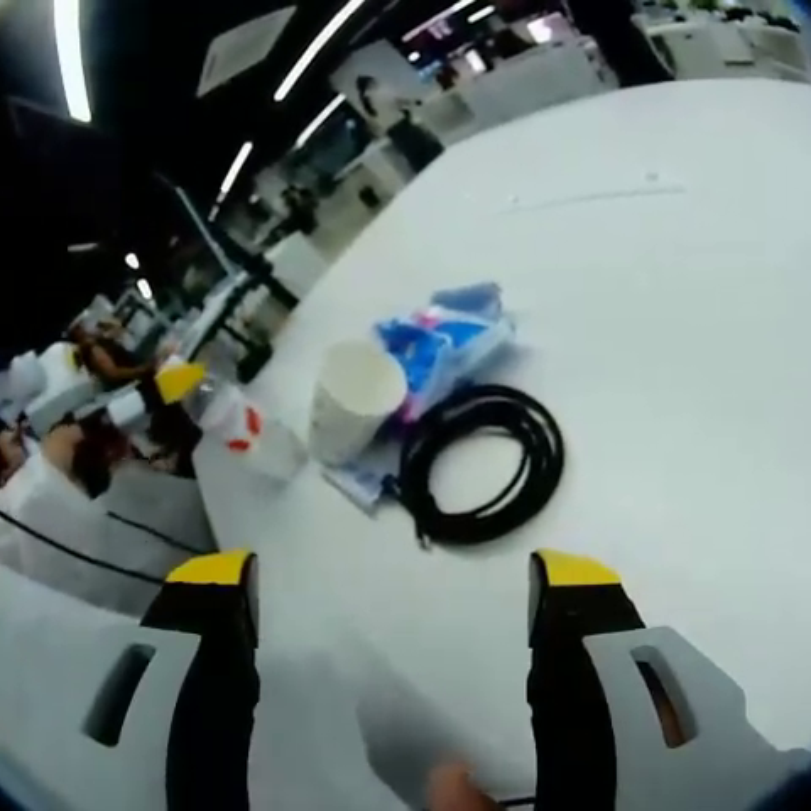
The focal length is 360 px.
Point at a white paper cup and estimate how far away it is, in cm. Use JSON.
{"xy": [359, 392], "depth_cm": 24.0}
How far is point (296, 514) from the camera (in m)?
0.330
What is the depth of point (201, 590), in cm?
7.6
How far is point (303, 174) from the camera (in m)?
4.248
